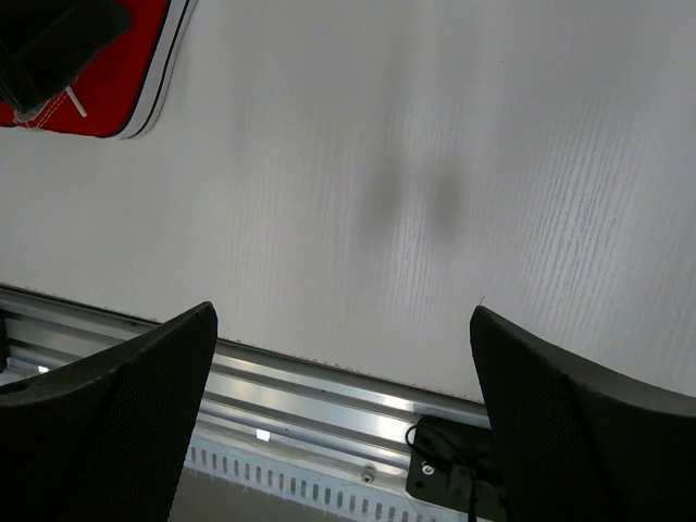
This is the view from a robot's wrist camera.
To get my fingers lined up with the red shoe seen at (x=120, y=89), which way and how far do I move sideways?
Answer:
About 14.9 cm left, I think.
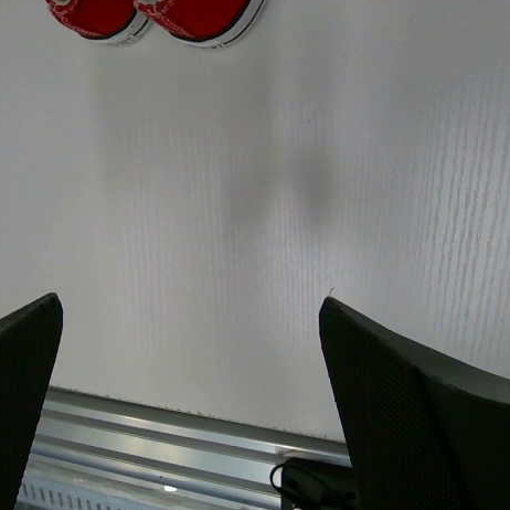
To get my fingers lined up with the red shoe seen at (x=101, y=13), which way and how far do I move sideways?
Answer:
About 5.1 cm left, I think.
